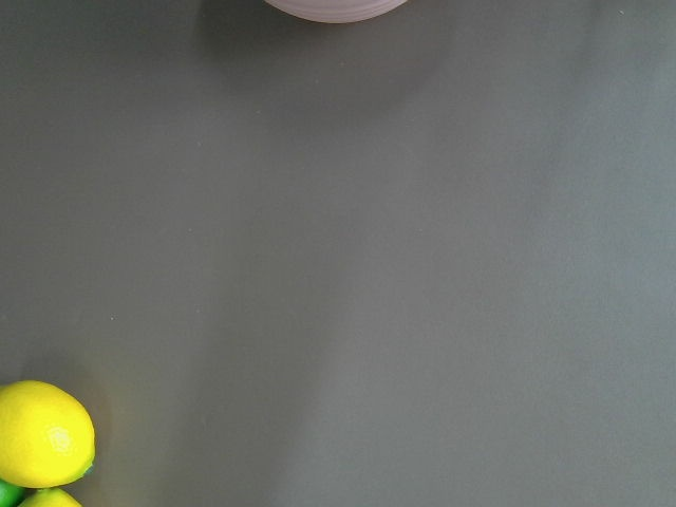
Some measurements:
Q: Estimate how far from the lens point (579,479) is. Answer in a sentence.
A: The depth is 0.352 m.
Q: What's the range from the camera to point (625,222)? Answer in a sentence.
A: Its depth is about 0.359 m.
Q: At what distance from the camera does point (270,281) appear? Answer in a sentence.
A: I'd say 0.381 m.
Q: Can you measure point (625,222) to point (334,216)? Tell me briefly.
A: Around 0.216 m, point to point.
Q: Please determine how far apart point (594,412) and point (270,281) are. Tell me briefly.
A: About 0.257 m, straight-line.
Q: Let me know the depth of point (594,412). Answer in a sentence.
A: It's 0.353 m away.
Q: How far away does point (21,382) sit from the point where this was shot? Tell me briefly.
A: About 0.364 m from the camera.
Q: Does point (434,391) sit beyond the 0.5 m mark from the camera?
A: nope
